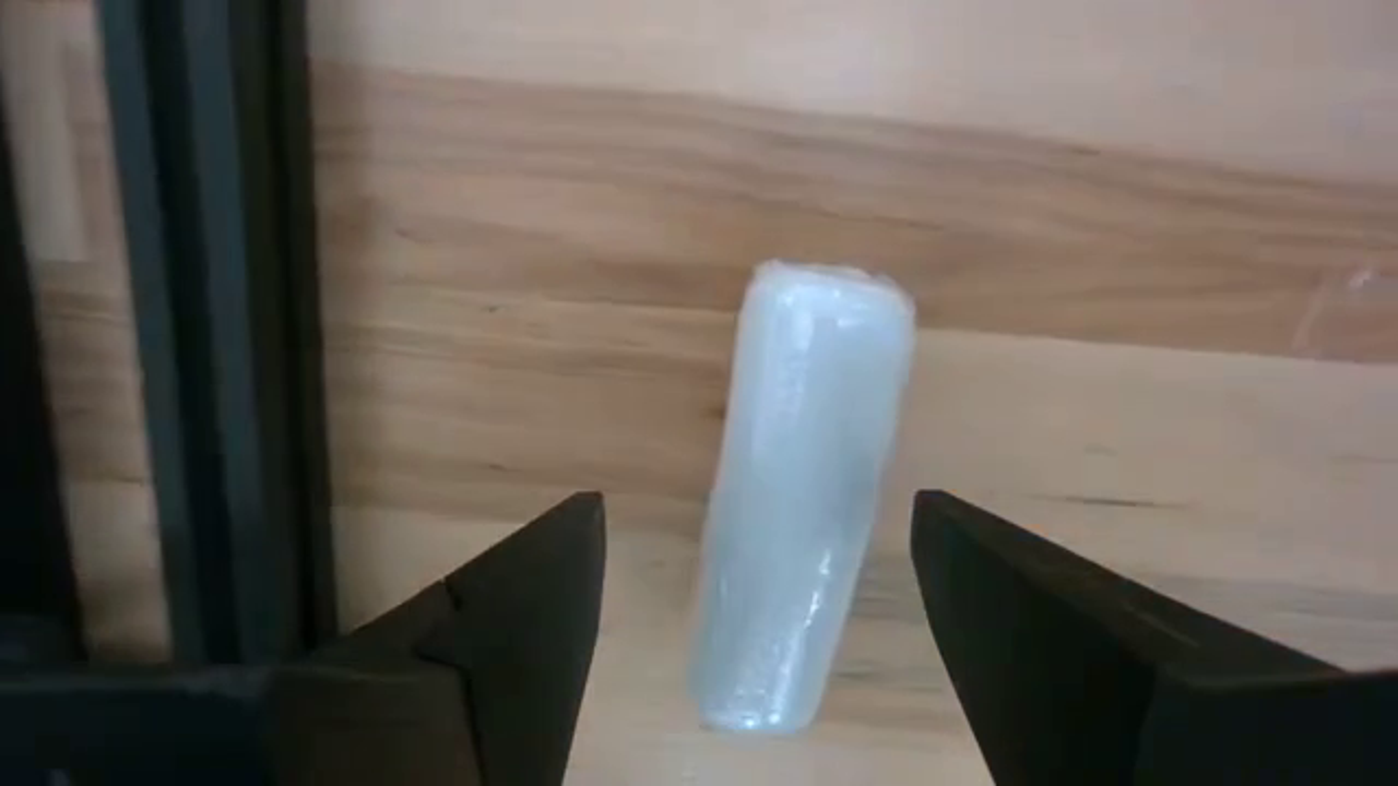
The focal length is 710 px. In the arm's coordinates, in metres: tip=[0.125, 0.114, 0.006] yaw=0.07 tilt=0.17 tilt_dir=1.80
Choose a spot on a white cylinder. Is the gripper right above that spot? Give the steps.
White cylinder: at (769, 492)
Spot straight below the gripper: (770, 522)
Error right in the image ≈ -0.001 m
Error up in the image ≈ 0.006 m
Image right, in the arm's axes = (cos(yaw), sin(yaw)) = (cos(0.07), sin(0.07)) = (0.998, 0.070)
Image up, in the arm's axes = (-sin(yaw), cos(yaw)) = (-0.070, 0.998)
Move = error right × image right + error up × image up = -0.001 × (0.998, 0.070) + 0.006 × (-0.070, 0.998) = (-0.001, 0.006) m
New position = tip + move = (0.125, 0.114) + (-0.001, 0.006) = (0.124, 0.120) m
Length of the move = √((-0.001)² + 0.006²) = 0.006 m
Lined up (within 0.02 m)? 0.006 < 0.02, so yes
